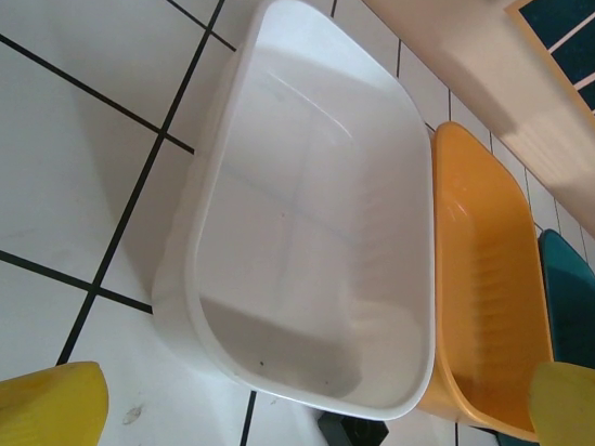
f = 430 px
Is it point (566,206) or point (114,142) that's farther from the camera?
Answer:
point (566,206)
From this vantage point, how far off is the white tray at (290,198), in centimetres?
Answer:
30.2
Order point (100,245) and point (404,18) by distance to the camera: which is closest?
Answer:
point (100,245)
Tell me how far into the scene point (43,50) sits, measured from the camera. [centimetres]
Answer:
22.5
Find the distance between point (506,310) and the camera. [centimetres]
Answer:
39.2
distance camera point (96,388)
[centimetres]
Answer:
9.2
